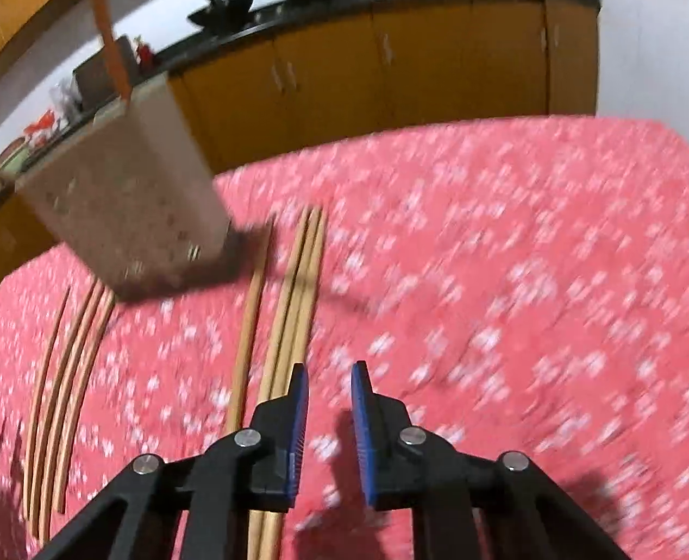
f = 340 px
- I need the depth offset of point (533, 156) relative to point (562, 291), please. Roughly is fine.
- Compared with point (562, 291), point (533, 156) is farther from the lens by 99 mm.
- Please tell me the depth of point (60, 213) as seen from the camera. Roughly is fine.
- The distance from the camera to point (60, 213) is 171 mm.
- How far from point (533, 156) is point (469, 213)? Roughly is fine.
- Taking depth into account, point (469, 213) and point (533, 156) are 119 mm apart.
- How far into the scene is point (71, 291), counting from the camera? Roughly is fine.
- From where the picture was taken, point (71, 291) is about 291 mm away.
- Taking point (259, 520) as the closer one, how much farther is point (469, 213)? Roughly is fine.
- The difference in camera distance, point (469, 213) minus point (259, 520), is 108 mm.
